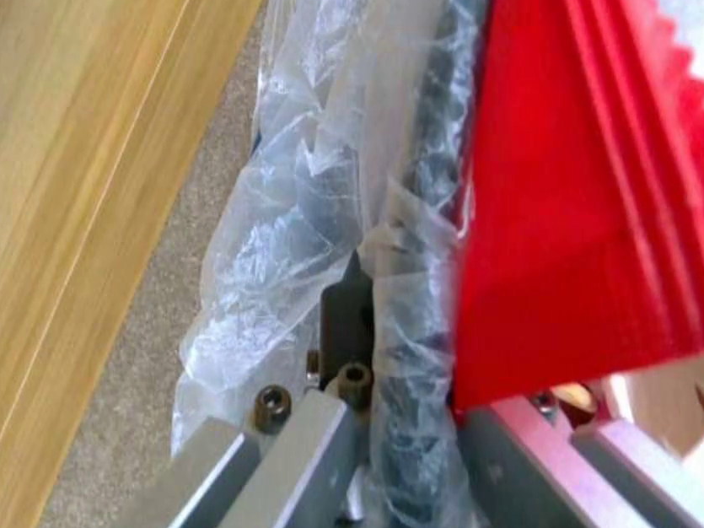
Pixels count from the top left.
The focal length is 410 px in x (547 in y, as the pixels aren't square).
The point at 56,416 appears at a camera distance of 36.0 cm.
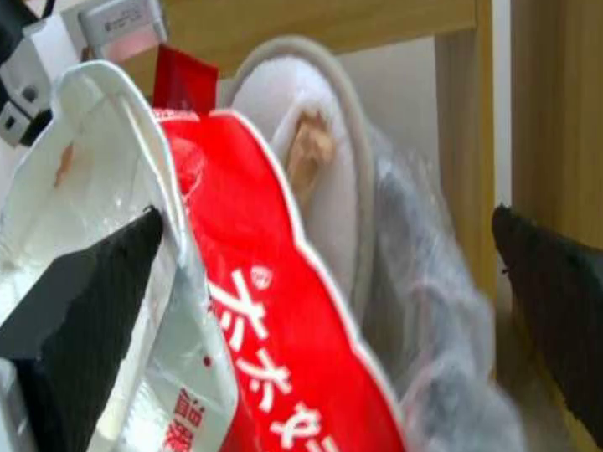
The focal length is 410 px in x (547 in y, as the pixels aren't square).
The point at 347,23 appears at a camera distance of 44.0 cm.
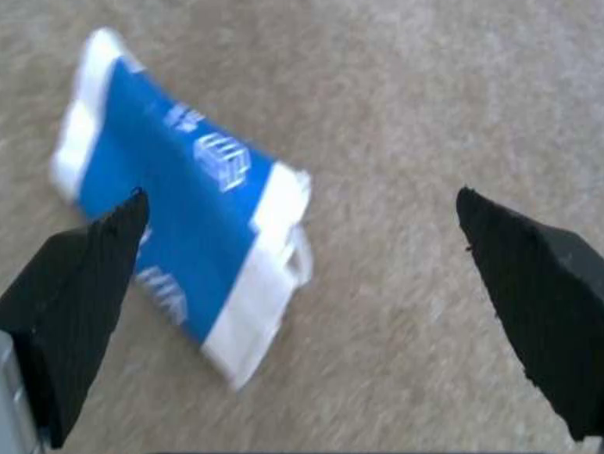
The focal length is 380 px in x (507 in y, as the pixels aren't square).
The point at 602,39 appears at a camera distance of 40.8 cm.
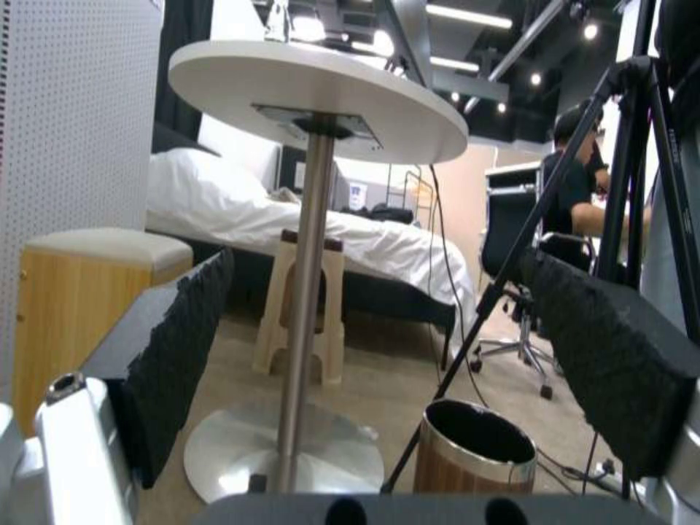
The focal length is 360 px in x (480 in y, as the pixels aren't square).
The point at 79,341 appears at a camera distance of 66.7 cm.
